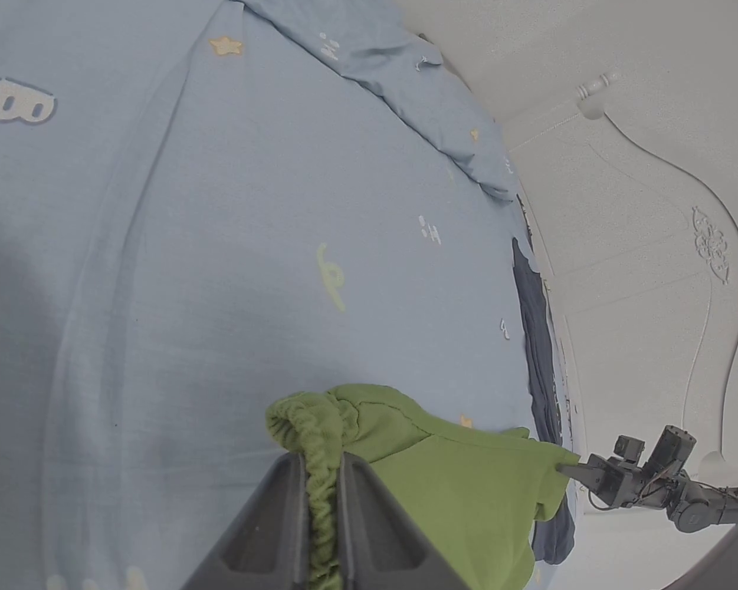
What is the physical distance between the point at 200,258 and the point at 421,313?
0.218 meters

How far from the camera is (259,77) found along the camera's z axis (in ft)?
0.775

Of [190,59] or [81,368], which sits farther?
[190,59]

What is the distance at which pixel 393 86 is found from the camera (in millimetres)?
421

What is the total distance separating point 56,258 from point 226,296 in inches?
3.53

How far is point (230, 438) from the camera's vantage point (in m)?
0.136

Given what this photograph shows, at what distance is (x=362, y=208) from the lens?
0.288 meters

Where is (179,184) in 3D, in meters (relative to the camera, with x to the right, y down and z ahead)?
(-0.110, -0.066, 0.153)

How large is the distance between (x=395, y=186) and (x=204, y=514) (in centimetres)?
35.6

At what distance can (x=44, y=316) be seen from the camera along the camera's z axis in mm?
85

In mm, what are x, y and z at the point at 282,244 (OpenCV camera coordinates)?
(-58, -35, 202)

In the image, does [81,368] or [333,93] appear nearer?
[81,368]

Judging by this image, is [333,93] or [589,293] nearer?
[333,93]

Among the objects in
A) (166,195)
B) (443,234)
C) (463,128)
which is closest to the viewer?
(166,195)

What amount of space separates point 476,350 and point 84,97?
0.455 meters

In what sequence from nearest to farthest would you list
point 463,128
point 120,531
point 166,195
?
point 120,531 → point 166,195 → point 463,128

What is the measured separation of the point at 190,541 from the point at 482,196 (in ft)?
2.487

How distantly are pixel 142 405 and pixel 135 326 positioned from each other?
37mm

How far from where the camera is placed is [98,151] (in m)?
0.118

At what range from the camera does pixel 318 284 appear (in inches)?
8.50

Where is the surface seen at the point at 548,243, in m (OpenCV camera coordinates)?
(0.617, -0.173, 0.983)

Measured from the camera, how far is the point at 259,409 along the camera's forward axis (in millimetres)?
154

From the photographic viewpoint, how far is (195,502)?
11.1 centimetres
